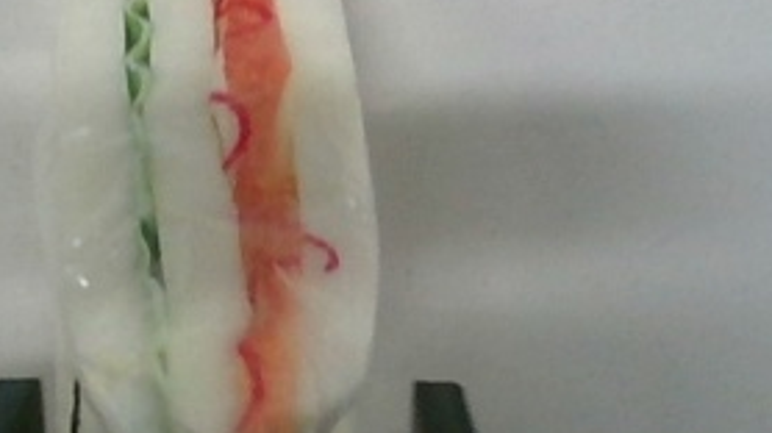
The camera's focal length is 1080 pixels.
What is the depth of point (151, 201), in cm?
15.8
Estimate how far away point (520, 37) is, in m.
0.226
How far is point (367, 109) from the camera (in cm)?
22.3
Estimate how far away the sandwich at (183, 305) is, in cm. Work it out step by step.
Actual size ≈ 4.6 cm
Opposite edges: (63, 314), (376, 292)
Apparent size = √((376 - 63)² + (314 - 292)²) = 314 px
Distance = focal length × actual size / apparent size = 1080 × 4.6 / 314 = 15.8 cm
